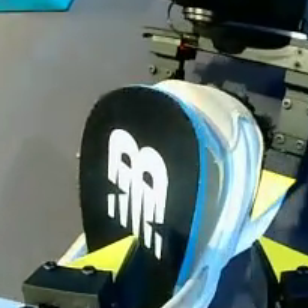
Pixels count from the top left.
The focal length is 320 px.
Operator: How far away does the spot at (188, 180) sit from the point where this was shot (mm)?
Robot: Relative to the camera, the spot at (188, 180) sits at a depth of 130 mm.
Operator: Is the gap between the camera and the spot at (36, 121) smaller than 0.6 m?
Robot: Yes.
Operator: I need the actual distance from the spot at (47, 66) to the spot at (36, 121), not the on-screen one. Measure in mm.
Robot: A straight line from the spot at (47, 66) to the spot at (36, 121) would be 74 mm long.
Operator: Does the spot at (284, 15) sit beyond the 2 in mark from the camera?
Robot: Yes.
